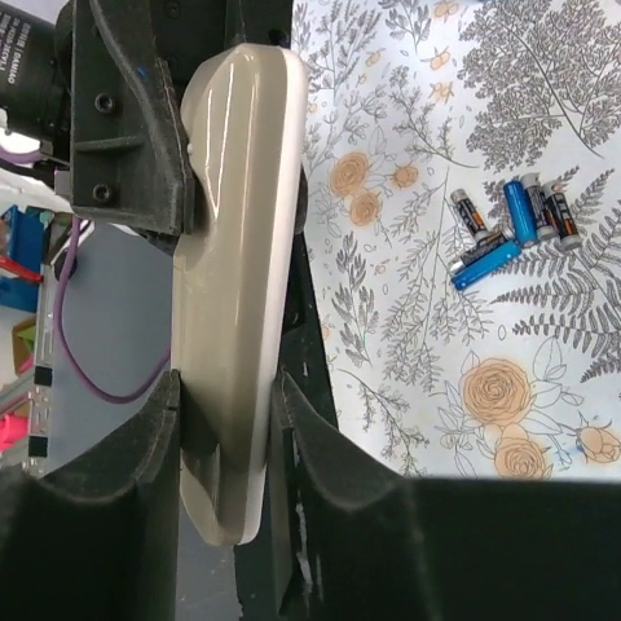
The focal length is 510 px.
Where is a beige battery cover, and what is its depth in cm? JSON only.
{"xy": [245, 100], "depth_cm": 10.4}
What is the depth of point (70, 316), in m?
0.78
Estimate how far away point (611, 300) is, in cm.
26.6
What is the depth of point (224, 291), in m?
0.12
